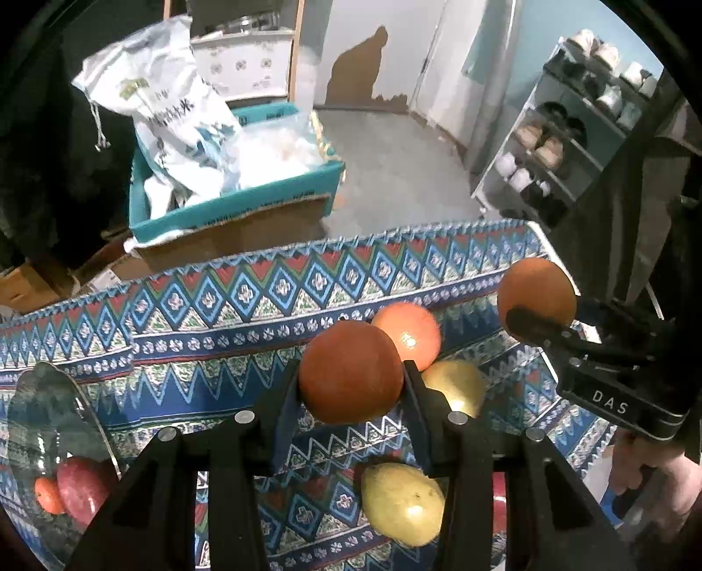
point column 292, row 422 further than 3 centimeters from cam yes
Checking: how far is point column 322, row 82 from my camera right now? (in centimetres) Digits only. 111.6
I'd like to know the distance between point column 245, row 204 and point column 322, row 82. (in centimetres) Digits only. 127.0
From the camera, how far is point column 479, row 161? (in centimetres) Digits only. 114.0
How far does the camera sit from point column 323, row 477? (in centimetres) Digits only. 18.9
